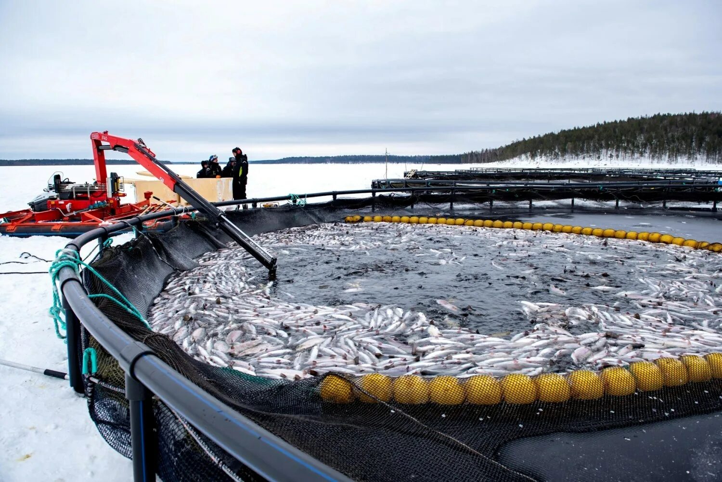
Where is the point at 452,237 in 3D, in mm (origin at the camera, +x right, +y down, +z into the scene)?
(2495, -86, 12172)

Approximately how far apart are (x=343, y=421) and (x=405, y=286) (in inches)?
179

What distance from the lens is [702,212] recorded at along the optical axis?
1670 cm

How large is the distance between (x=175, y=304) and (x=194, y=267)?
7.75 ft

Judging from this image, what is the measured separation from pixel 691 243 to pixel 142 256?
1156 centimetres

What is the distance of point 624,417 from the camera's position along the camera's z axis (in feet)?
11.5

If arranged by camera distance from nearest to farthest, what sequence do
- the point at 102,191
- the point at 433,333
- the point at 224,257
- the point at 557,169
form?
the point at 433,333, the point at 224,257, the point at 102,191, the point at 557,169

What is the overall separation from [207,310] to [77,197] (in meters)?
9.79

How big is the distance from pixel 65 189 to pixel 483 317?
43.1 feet

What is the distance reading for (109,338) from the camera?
6.16 feet

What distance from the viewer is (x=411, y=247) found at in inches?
428

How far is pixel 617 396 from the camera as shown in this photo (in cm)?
375

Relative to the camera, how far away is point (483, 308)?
6.38 meters

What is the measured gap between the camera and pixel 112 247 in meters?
5.93

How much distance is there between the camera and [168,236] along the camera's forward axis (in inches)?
336

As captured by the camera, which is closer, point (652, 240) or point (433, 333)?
point (433, 333)

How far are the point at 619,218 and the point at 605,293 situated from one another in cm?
1041

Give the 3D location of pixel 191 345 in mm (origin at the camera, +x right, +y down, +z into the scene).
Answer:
(-1951, 1202, 5133)

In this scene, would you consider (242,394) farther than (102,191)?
No

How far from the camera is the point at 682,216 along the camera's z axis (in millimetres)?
16016

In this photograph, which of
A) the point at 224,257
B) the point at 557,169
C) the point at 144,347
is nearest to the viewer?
the point at 144,347

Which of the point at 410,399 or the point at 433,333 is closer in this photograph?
the point at 410,399

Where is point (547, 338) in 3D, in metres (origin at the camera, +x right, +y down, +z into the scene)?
(2.19, 1.13, 5.21)
